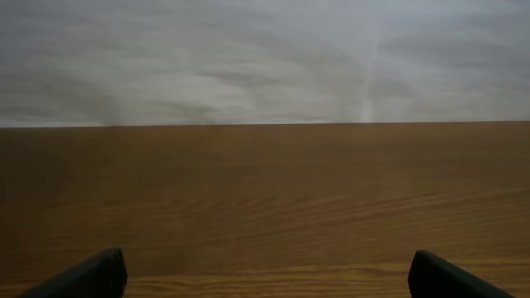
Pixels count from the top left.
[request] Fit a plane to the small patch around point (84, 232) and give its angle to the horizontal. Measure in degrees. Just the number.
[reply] 0
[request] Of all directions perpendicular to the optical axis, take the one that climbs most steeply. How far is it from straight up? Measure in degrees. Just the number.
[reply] 27
